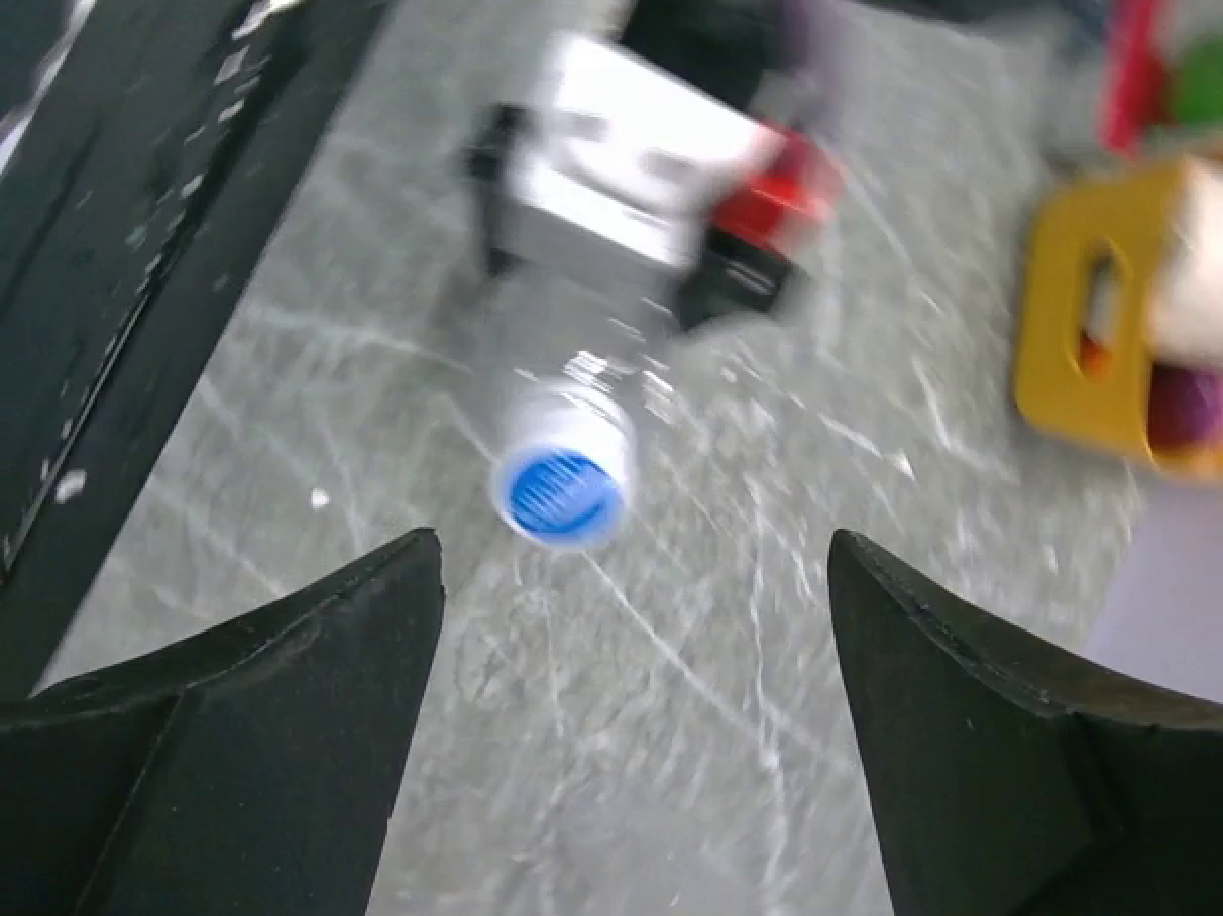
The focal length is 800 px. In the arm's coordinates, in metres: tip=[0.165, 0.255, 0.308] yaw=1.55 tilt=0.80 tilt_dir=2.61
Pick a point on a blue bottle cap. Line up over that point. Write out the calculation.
Blue bottle cap: at (562, 489)
Spot straight below the gripper: (573, 508)
Offset right in the image ≈ -0.002 m
Offset up in the image ≈ 0.004 m
Image right, in the arm's axes = (cos(yaw), sin(yaw)) = (cos(1.55), sin(1.55)) = (0.021, 1.000)
Image up, in the arm's axes = (-sin(yaw), cos(yaw)) = (-1.000, 0.021)
Move = offset right · image right + offset up · image up = -0.002 · (0.021, 1.000) + 0.004 · (-1.000, 0.021) = (-0.004, -0.002) m
Goal = tip + move = (0.165, 0.255) + (-0.004, -0.002) = (0.161, 0.253) m
Length of the move = √((-0.004)² + (-0.002)²) = 0.004 m
Lined up to begin with (within 0.02 m)? 0.004 < 0.02, so yes
